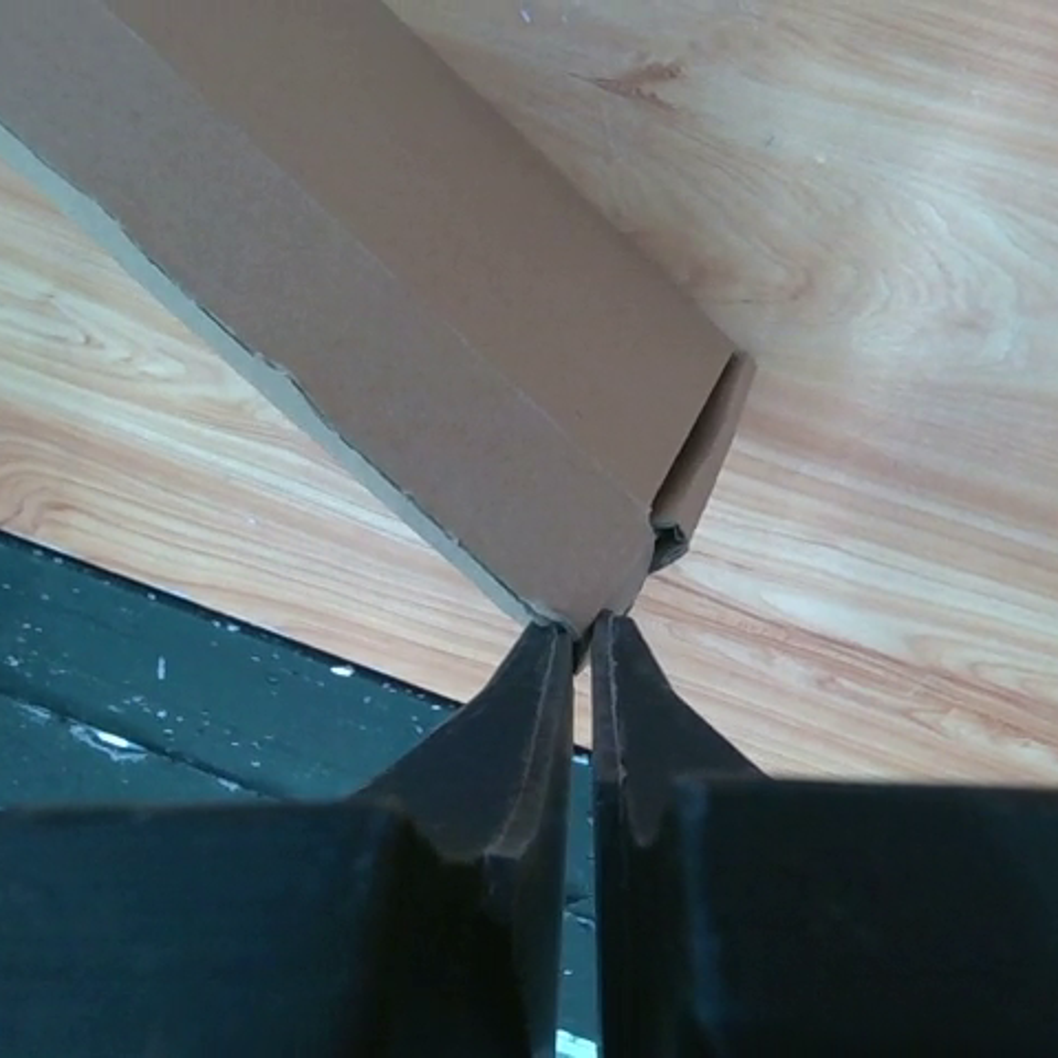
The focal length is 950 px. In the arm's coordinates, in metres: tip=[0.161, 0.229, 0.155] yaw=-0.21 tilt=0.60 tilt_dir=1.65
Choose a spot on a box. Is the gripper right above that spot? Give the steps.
Box: pixel (261, 142)
Where the gripper would land: (657, 442)
Gap right in the image ≈ -0.049 m
Gap up in the image ≈ 0.076 m
Image right, in the arm's axes = (cos(yaw), sin(yaw)) = (cos(-0.21), sin(-0.21)) = (0.978, -0.208)
Image up, in the arm's axes = (-sin(yaw), cos(yaw)) = (0.208, 0.978)
Move = gap right × image right + gap up × image up = -0.049 × (0.978, -0.208) + 0.076 × (0.208, 0.978) = (-0.032, 0.085) m
Target = tip + move = (0.161, 0.229) + (-0.032, 0.085) = (0.129, 0.314) m
Distance to move = √((-0.032)² + 0.085²) = 0.091 m
Lined up (within 0.02 m)? 0.091 ≥ 0.02, so no
